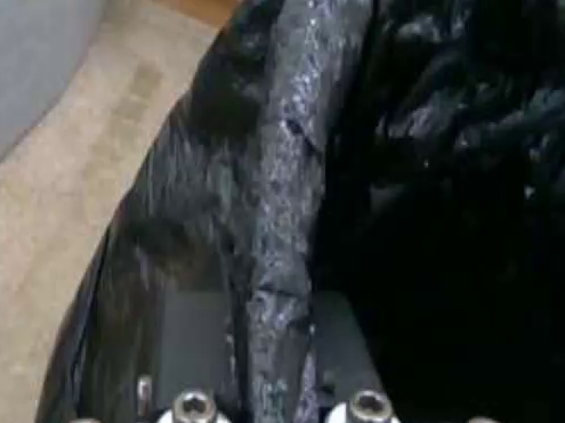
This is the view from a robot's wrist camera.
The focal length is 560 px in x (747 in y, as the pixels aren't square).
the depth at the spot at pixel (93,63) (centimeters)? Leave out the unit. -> 87.5
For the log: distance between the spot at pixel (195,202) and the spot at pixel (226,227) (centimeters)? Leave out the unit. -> 1.1
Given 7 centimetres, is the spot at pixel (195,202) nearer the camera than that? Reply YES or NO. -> NO
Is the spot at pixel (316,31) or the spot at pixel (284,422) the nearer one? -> spot at pixel (284,422)
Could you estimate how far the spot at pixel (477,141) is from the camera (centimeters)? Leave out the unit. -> 18.7
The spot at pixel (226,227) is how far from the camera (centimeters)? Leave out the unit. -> 12.1
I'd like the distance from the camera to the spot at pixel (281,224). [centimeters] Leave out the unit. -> 10.9
